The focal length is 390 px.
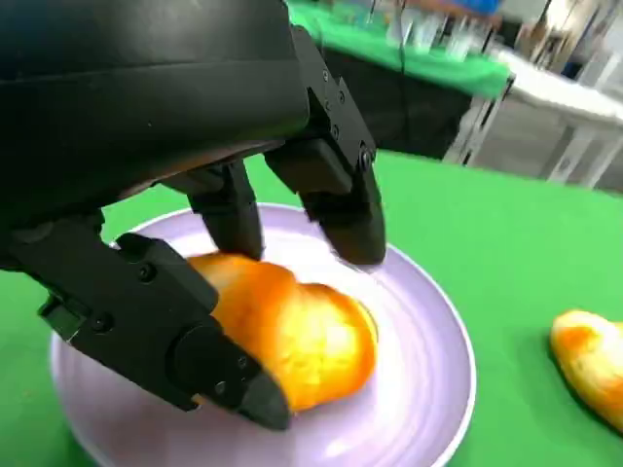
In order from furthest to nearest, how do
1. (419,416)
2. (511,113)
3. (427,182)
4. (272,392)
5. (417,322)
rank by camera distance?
(511,113) > (427,182) > (417,322) > (419,416) > (272,392)

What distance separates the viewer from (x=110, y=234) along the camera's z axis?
248 mm

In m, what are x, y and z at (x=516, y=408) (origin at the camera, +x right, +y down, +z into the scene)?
(0.105, 0.092, 0.201)

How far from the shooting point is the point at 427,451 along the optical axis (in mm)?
149

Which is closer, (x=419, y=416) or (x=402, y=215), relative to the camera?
(x=419, y=416)

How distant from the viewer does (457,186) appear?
44.5cm

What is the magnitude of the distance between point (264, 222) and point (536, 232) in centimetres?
28.7

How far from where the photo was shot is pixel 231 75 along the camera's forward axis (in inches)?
2.79

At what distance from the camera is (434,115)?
0.93 metres

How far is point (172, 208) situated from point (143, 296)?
221 mm

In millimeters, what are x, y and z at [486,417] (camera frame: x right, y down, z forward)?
(85, 93, 192)

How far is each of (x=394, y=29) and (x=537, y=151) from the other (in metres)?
3.30

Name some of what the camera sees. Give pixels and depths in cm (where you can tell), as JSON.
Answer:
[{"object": "plate", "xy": [419, 390], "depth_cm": 18.8}, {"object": "roll", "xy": [293, 332]}]

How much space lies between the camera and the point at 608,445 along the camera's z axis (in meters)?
0.19

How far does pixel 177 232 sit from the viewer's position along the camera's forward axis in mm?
237

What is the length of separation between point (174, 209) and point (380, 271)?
0.16 meters

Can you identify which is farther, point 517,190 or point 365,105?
point 365,105

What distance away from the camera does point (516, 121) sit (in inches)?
169.06
